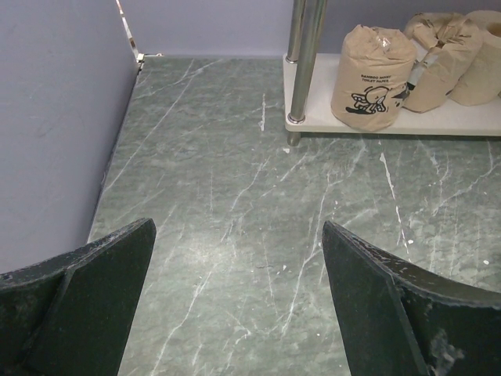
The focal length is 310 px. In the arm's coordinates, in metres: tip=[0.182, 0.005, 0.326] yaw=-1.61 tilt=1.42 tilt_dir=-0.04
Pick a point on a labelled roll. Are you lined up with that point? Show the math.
Labelled roll: at (378, 56)
Where the gripper would land if lowered vertically: (249, 325)
Offset right in the picture: about 0.173 m
Offset up in the picture: about 0.311 m
Picture right, in the arm's axes = (cos(yaw), sin(yaw)) = (cos(-1.61), sin(-1.61)) = (-0.039, -0.999)
Picture up, in the arm's axes = (-sin(yaw), cos(yaw)) = (0.999, -0.039)
Move = offset right * picture right + offset up * picture up = 0.173 * (-0.039, -0.999) + 0.311 * (0.999, -0.039) = (0.304, -0.185) m
Goal = tip + move = (0.182, 0.005) + (0.304, -0.185) = (0.486, -0.180) m
Length of the move = sqrt(0.304^2 + (-0.185)^2) = 0.356 m
Lined up (within 0.02 m)? 0.356 >= 0.02, so no
